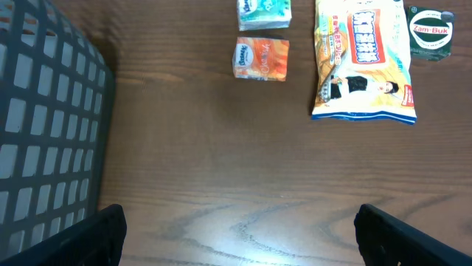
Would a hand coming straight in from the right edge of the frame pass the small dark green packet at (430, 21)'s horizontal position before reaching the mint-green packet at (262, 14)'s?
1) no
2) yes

2

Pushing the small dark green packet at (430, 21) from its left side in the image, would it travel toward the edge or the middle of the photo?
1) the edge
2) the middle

1

